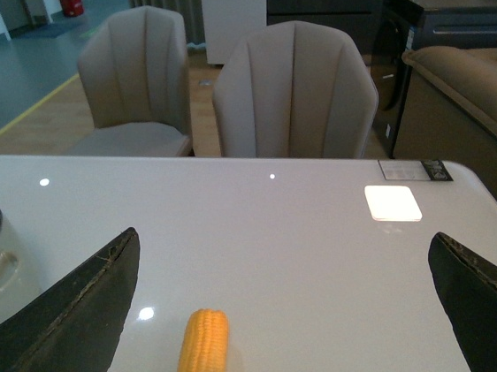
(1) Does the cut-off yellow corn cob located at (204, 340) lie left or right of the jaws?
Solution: I'd say left.
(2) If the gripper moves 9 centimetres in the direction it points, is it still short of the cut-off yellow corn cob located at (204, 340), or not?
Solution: Yes
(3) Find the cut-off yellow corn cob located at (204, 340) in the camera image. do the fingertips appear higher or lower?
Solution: The fingertips are higher in the camera image.
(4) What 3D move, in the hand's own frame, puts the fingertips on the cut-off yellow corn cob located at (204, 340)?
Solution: It's 6.0 centimetres left, 27.0 centimetres down and 14.6 centimetres forward.
